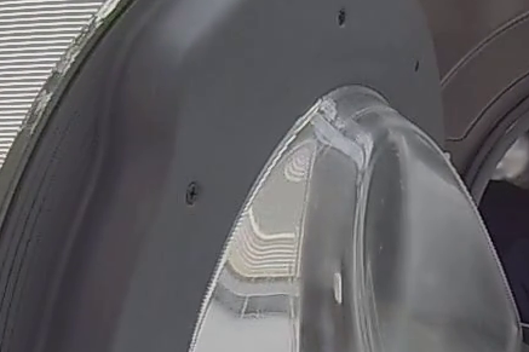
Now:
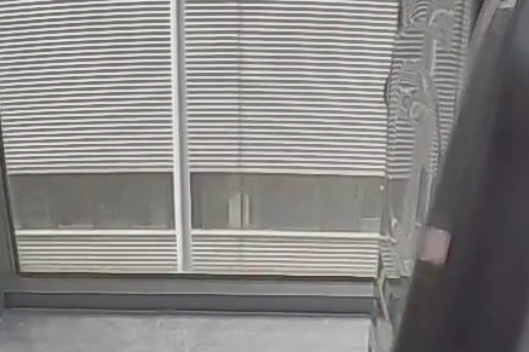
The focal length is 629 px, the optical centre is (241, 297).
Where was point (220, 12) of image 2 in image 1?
hidden
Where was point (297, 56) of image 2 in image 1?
hidden
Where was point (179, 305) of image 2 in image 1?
hidden
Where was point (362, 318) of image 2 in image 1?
hidden
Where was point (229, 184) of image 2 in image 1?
hidden
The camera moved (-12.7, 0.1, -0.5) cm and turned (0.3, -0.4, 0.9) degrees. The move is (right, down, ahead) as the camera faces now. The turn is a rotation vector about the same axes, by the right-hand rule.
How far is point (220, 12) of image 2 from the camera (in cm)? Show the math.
Same point in image 1: hidden, so can't triangulate
Depth ≈ 119.0 cm
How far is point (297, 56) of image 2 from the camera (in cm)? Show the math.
Same point in image 1: hidden, so can't triangulate
Depth ≈ 122.6 cm
